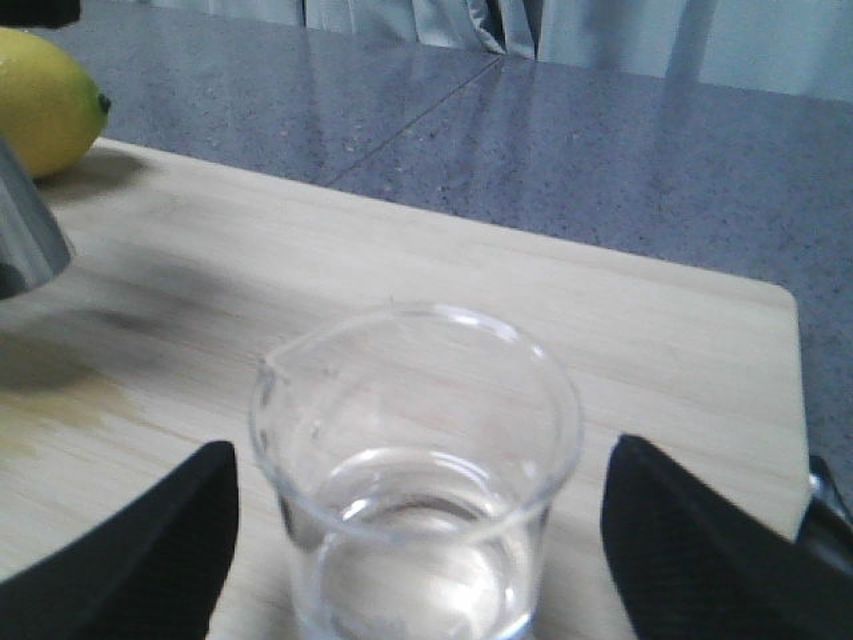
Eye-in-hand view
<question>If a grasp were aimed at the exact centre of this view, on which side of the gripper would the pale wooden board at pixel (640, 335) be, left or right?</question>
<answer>right</answer>
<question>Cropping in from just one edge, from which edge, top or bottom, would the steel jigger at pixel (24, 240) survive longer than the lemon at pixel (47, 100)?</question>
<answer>top</answer>
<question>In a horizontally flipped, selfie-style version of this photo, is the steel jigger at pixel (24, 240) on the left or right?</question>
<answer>right</answer>
